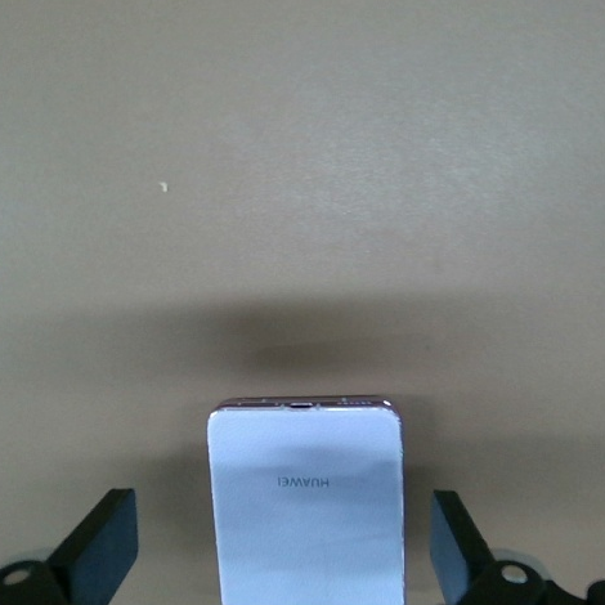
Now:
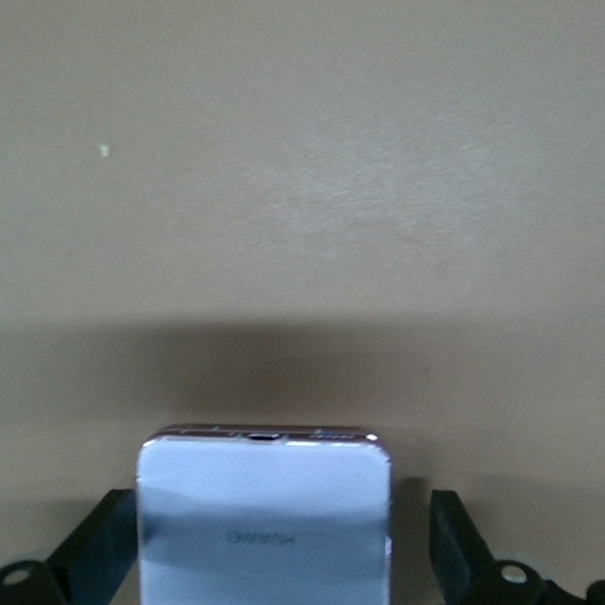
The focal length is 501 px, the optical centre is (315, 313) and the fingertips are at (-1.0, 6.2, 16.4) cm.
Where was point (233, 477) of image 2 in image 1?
[280, 437]
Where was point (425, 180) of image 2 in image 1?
[421, 195]
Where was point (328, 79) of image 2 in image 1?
[339, 116]
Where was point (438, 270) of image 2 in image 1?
[434, 268]
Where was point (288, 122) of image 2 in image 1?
[308, 154]
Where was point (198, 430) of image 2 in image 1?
[251, 402]
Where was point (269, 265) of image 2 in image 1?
[298, 270]
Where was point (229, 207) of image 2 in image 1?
[265, 226]
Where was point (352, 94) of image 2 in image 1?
[358, 128]
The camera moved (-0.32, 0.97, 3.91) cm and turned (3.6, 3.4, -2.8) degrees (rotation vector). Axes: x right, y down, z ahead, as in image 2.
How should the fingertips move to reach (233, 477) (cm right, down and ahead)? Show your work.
In image 1: (280, 437)
Lens distortion: small
With the camera's turn undone = (280, 437) rotated by (-3.6, -3.4, 2.8) degrees = (242, 469)
Disparity in x = 242 - 233 = 9 px, too small to triangulate
Depth by eye: about 14.2 cm
Right of the camera = (x - centre x) * depth / focal length = (233 - 315) * 14.2 / 501 = -2.3 cm
Down from the camera = (y - centre y) * depth / focal length = (477 - 313) * 14.2 / 501 = 4.6 cm
From the fingertips = (right, down, depth) - fingertips = (-2.3, 4.6, 14.2) - (-1.0, 6.2, 16.4) = (-1.3, -1.6, -2.2) cm
Between the fingers? maybe
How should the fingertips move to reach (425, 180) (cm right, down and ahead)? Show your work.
In image 1: (421, 195)
Lens distortion: small
With the camera's turn undone = (421, 195) rotated by (-3.6, -3.4, 2.8) degrees = (394, 233)
Disparity in y = 233 - 180 = 53 px
Pixels from centre = 233 - 313 = -80 px
Depth = (focal length * move down - pixels from centre * move ahead) / disparity = (501 * 0.97 - (-80) * 3.91) / 53 = (485.97 - (-312.8)) / 53 = 798.77 / 53 = 15.1 cm
Right of the camera = (x - centre x) * depth / focal length = (425 - 315) * 15.1 / 501 = 3.3 cm
Down from the camera = (y - centre y) * depth / focal length = (180 - 313) * 15.1 / 501 = -4.0 cm
From the fingertips = (right, down, depth) - fingertips = (3.3, -4.0, 15.1) - (-1.0, 6.2, 16.4) = (4.3, -10.2, -1.3) cm
Between the fingers? no
